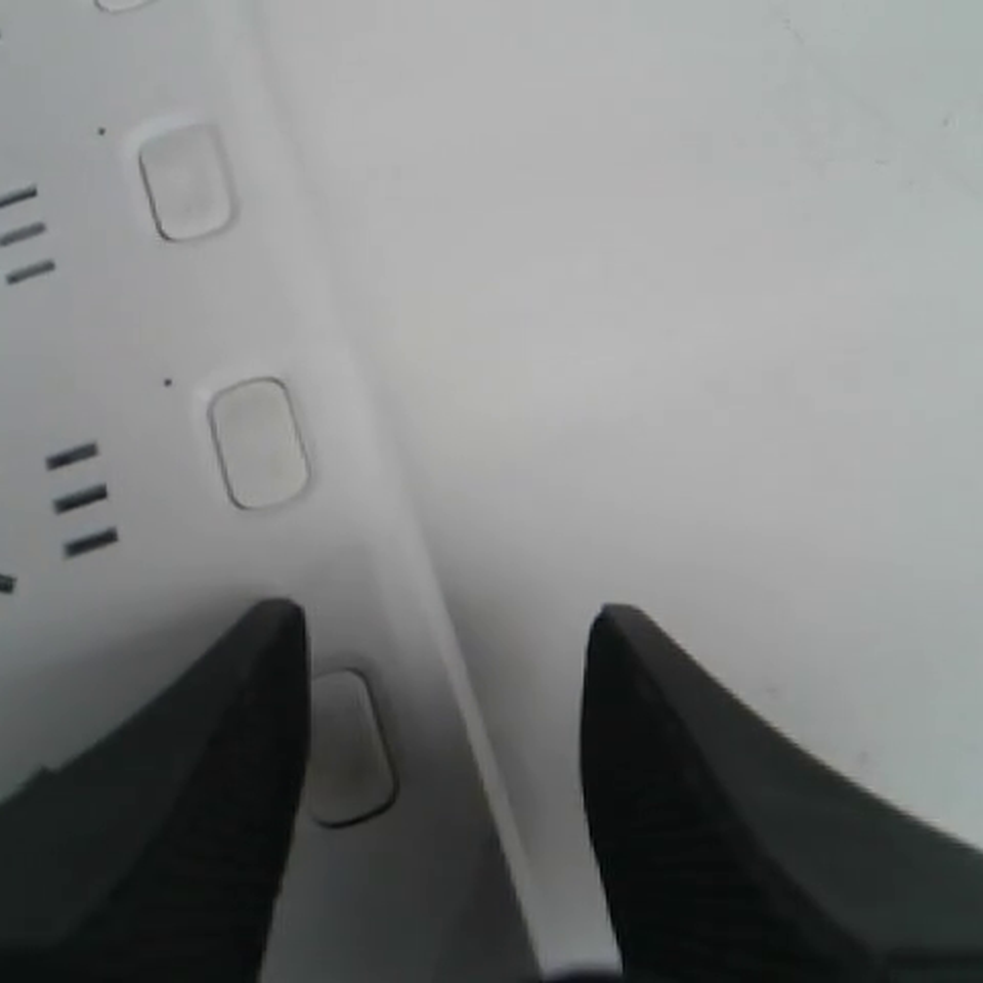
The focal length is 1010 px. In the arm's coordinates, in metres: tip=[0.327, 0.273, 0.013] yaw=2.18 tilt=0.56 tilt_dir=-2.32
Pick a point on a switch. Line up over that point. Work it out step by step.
Switch: at (349, 748)
Going straight down, the gripper lands at: (446, 732)
Error right in the picture: about -0.011 m
Error up in the picture: about -0.002 m
Picture right, in the arm's axes = (cos(yaw), sin(yaw)) = (cos(2.18), sin(2.18)) = (-0.572, 0.820)
Picture up, in the arm's axes = (-sin(yaw), cos(yaw)) = (-0.820, -0.572)
Move = error right * picture right + error up * picture up = -0.011 * (-0.572, 0.820) + (-0.002) * (-0.820, -0.572) = (0.008, -0.008) m
Target = tip + move = (0.327, 0.273) + (0.008, -0.008) = (0.335, 0.265) m
Distance to move = sqrt(0.008^2 + (-0.008)^2) = 0.011 m
Lined up already (within 0.02 m)? 0.011 < 0.02, so yes
